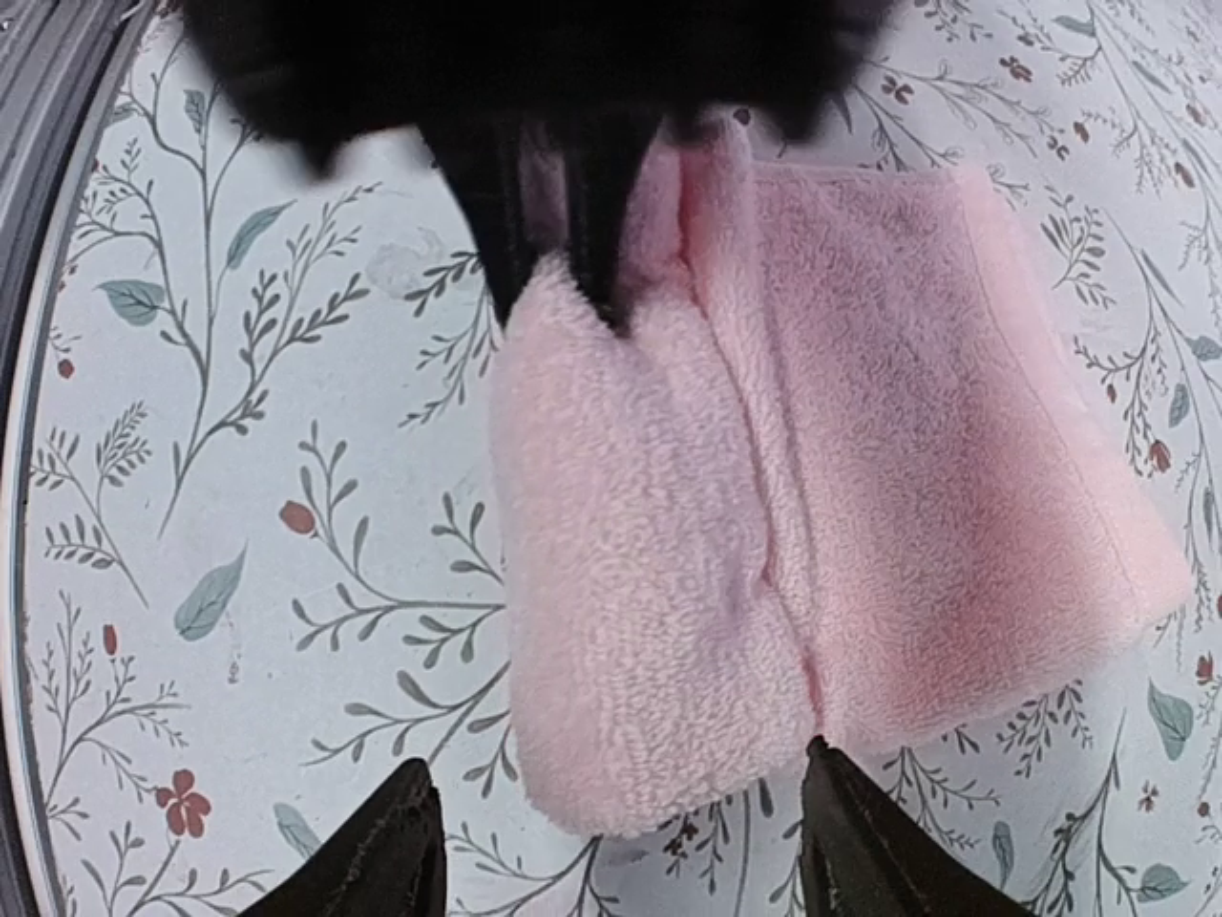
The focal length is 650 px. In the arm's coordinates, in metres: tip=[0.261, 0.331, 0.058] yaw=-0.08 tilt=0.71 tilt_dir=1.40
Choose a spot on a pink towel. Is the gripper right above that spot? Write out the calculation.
Pink towel: at (829, 505)
Going straight down, the gripper lands at: (622, 786)
Gap right in the image ≈ 0.053 m
Gap up in the image ≈ 0.052 m
Image right, in the arm's axes = (cos(yaw), sin(yaw)) = (cos(-0.08), sin(-0.08)) = (0.997, -0.080)
Image up, in the arm's axes = (-sin(yaw), cos(yaw)) = (0.080, 0.997)
Move = gap right · image right + gap up · image up = 0.053 · (0.997, -0.080) + 0.052 · (0.080, 0.997) = (0.057, 0.048) m
Target = tip + move = (0.261, 0.331) + (0.057, 0.048) = (0.318, 0.379) m
Length of the move = √(0.057² + 0.048²) = 0.075 m
Lined up (within 0.02 m)? 0.075 ≥ 0.02, so no
